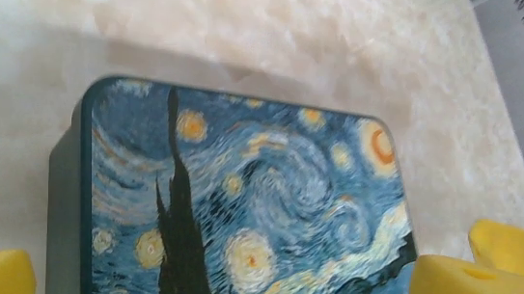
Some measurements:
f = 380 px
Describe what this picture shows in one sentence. A rounded rectangular box with a swirling, starry night-sky painting on its top sits on a pale mottled surface, with yellow gripper parts at the edges of the view.
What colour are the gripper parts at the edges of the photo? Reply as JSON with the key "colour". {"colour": "yellow"}
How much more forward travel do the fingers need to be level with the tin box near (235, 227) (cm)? 4.3 cm or so.
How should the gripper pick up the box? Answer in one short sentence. Grip it gently by its opposite sides and keep it level while lifting.
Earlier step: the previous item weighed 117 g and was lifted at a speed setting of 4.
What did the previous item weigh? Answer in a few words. 117 g
